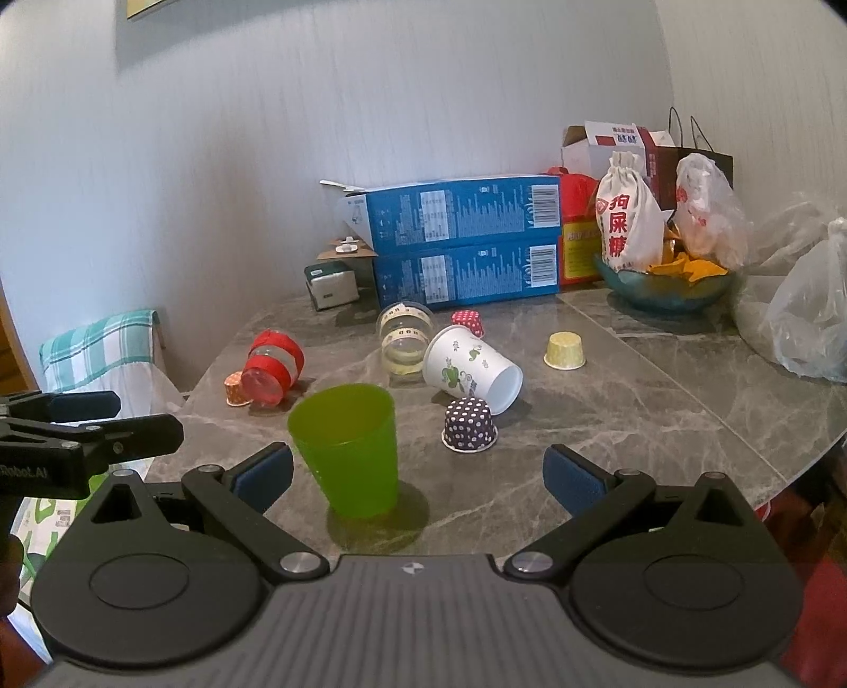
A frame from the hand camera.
required jaw opening for the green plastic cup located at <339, 421> = 6.3cm
far object the green plastic cup located at <339, 421> vs the bowl located at <648, 292> = the bowl
